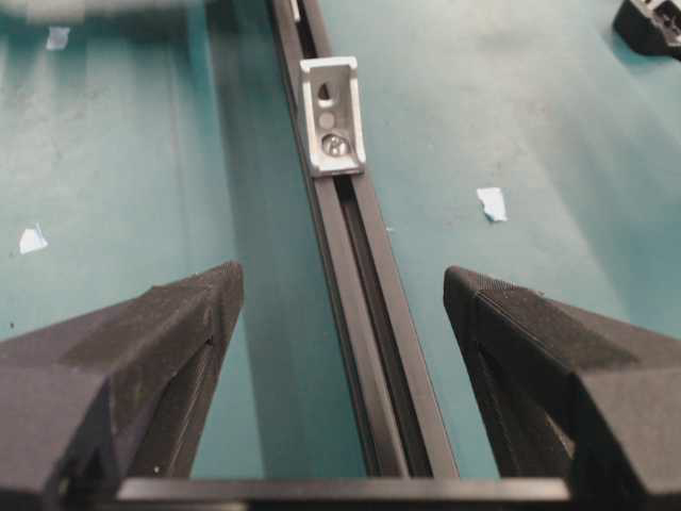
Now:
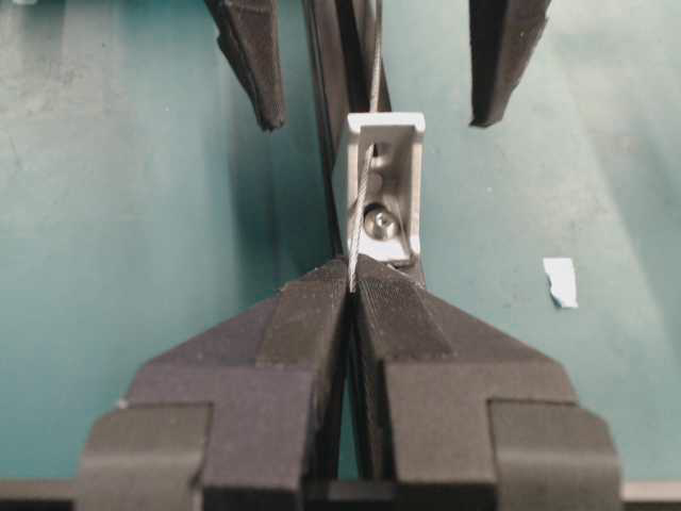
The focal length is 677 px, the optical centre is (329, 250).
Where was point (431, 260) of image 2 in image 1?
[386, 192]
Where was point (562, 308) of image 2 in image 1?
[494, 221]
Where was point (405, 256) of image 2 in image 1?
[355, 165]
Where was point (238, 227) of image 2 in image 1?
[232, 184]
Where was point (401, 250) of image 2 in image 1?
[352, 162]
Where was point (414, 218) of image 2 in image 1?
[358, 135]
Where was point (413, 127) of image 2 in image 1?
[348, 66]
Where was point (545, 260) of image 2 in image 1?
[478, 190]
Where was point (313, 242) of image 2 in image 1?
[292, 190]
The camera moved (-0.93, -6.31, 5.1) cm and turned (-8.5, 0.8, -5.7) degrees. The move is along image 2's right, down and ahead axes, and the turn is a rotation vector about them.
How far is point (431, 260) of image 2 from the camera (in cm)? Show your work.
Same point in image 1: (386, 192)
Lens distortion: small
Corrected for the turn = (386, 192) rotated by (8.5, -0.8, 5.7) degrees = (388, 95)
Shift in y = 95 - 260 = -165 px
Pixels from centre = 95 - 250 = -155 px
Depth = (focal length · move down - pixels from centre · move ahead) / shift = (677 · (-6.31) - (-155) · 5.1) / (-165) = (-4271.87 - (-790.5)) / (-165) = -3481.37 / (-165) = 21.1 cm
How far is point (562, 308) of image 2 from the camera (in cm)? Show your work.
Same point in image 1: (494, 221)
Lens distortion: small
Corrected for the turn = (494, 221) rotated by (8.5, -0.8, 5.7) degrees = (494, 136)
Shift in y = 136 - 308 = -172 px
Pixels from centre = 136 - 250 = -114 px
Depth = (focal length · move down - pixels from centre · move ahead) / shift = (677 · (-6.31) - (-114) · 5.1) / (-172) = (-4271.87 - (-581.4)) / (-172) = -3690.47 / (-172) = 21.5 cm
